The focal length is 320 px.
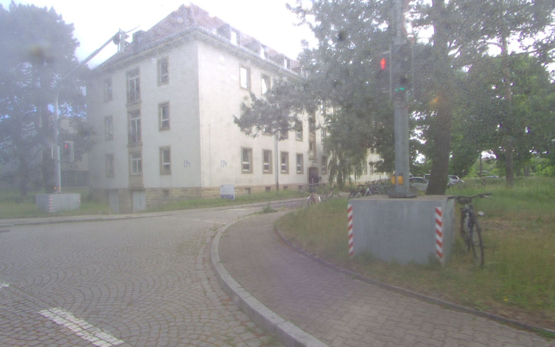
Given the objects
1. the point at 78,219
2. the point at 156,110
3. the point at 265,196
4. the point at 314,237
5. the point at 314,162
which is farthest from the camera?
the point at 314,162

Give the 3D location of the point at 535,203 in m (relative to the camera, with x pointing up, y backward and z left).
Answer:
(-0.96, -10.65, -8.62)

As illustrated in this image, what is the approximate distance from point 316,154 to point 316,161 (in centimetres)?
71

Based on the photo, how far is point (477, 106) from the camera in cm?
951

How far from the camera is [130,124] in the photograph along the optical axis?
29.7 m

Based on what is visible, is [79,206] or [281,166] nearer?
[79,206]

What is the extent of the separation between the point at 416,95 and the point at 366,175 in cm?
4934

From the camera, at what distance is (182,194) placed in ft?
83.2

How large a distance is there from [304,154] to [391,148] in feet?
33.6

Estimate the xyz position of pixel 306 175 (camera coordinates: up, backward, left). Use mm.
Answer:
(-223, -36802, -3279)

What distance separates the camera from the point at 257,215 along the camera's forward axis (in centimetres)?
1390

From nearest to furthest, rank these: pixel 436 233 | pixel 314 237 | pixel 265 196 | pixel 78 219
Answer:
pixel 436 233 → pixel 314 237 → pixel 78 219 → pixel 265 196

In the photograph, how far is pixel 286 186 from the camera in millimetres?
33538

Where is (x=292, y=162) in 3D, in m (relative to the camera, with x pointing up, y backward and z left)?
(1.07, -34.43, -1.55)

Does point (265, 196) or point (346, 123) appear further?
point (346, 123)

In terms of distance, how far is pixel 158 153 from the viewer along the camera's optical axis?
2718 centimetres

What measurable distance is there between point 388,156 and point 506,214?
16184 millimetres

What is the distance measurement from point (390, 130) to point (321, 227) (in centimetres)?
1921

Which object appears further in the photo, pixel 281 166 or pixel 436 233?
pixel 281 166

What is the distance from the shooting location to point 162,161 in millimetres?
27023

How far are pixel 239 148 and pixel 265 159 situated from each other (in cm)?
530

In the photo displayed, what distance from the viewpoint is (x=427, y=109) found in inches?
870

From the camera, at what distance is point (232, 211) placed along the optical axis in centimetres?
1653
